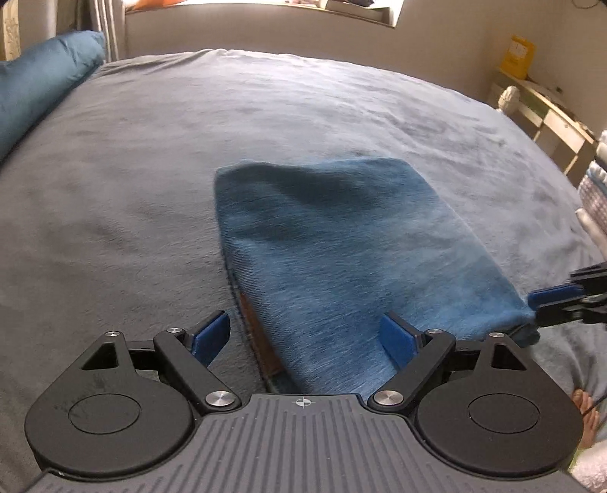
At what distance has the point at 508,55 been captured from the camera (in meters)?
1.08

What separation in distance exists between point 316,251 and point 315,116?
1.049 ft

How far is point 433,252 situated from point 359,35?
4.840 feet

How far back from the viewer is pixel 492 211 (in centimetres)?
34.4

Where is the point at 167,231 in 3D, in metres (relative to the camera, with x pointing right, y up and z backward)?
(-0.122, 0.015, -0.233)

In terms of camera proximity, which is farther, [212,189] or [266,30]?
[266,30]

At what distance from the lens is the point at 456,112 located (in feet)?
2.00

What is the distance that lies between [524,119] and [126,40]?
7.317 feet

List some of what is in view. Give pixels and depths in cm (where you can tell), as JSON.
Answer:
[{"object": "yellow box", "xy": [520, 57]}, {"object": "bright window ledge", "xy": [265, 5]}, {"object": "soft grey plush blanket", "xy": [159, 159], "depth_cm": 29.4}, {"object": "long teal velvet pillow", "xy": [41, 87]}, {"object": "plain beige wall", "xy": [242, 34], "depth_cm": 110.0}]

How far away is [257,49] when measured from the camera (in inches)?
46.12

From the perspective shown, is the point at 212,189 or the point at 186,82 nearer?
the point at 212,189

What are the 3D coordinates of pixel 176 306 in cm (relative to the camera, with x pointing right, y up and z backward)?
(-9.5, -4.3, -19.3)

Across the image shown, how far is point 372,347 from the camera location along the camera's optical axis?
0.14 metres

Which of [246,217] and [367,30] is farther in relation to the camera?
[367,30]

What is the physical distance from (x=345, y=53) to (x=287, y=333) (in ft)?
5.11

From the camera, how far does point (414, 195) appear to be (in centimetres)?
26.1

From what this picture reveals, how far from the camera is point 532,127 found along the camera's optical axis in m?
1.09

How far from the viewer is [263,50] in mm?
1183
